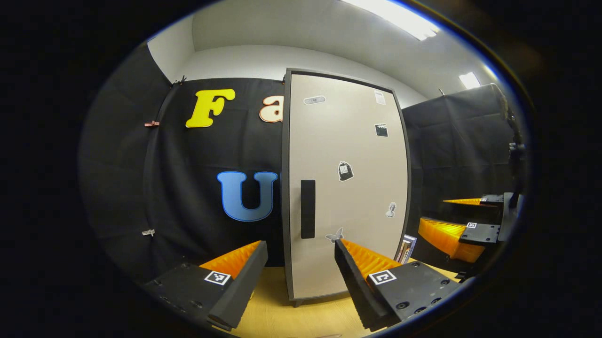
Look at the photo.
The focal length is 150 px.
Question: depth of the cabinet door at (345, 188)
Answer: approx. 33.9 cm

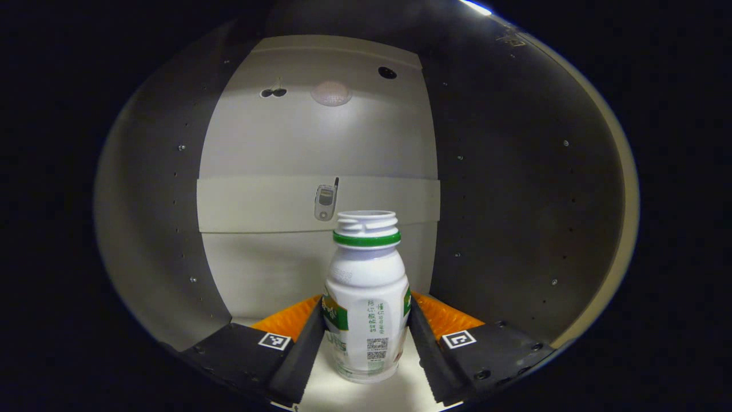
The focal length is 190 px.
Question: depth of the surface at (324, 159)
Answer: approx. 22.2 cm

